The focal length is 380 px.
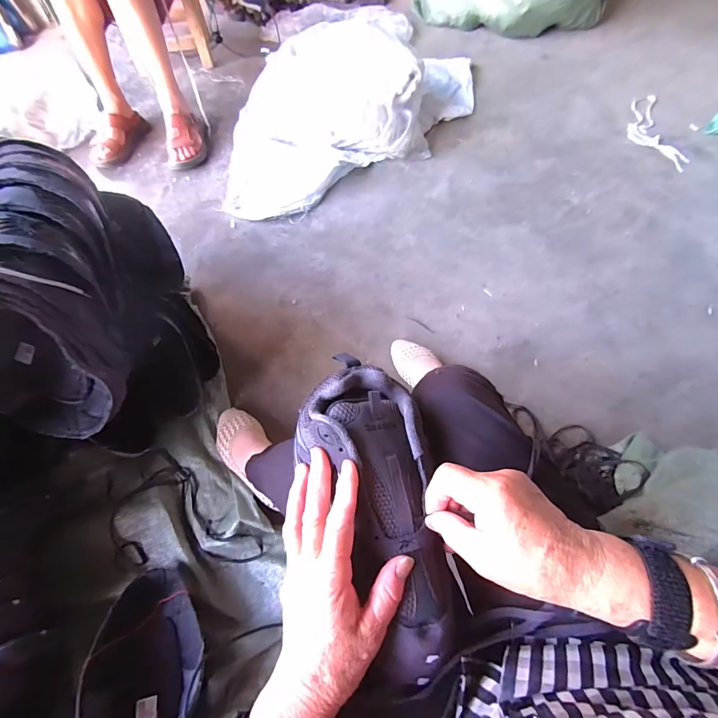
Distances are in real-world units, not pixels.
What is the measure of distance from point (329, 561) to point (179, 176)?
130.8cm

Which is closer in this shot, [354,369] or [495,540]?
[495,540]

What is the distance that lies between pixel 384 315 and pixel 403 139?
2.044ft

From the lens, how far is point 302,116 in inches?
48.63

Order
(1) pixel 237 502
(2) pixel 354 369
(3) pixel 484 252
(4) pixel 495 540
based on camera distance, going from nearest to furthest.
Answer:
(4) pixel 495 540
(2) pixel 354 369
(1) pixel 237 502
(3) pixel 484 252

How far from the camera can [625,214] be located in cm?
109.7

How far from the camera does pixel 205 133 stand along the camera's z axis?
1.323 meters

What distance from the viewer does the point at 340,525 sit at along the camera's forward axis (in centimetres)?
27.5

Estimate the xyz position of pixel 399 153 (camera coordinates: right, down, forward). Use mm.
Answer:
(128, -649, 1209)

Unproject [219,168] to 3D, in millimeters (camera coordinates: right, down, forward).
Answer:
(-444, -606, 1238)

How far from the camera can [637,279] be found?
0.976m

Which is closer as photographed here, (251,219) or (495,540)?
(495,540)

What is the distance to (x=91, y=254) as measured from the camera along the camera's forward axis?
21.73 inches

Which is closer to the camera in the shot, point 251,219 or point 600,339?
point 600,339

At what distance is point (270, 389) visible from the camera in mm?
847

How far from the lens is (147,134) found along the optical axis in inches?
51.34

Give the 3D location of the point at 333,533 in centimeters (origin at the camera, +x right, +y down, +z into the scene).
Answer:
(-1.9, 12.8, 27.5)

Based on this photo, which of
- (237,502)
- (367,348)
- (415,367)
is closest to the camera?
(237,502)

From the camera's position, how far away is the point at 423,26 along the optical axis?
172.7 centimetres

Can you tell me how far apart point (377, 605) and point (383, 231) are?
0.973 metres

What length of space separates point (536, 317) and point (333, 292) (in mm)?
508

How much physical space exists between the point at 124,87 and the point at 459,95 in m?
1.267

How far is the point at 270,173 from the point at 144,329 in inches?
28.78
